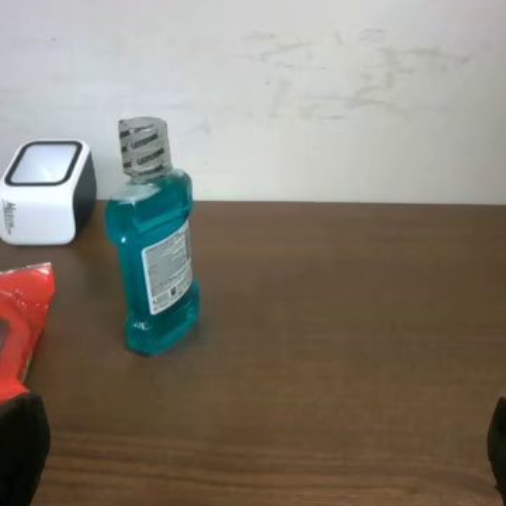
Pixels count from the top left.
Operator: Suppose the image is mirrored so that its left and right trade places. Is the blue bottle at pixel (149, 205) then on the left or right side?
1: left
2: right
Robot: 2
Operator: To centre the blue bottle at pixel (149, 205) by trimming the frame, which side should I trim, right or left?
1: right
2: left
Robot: 1
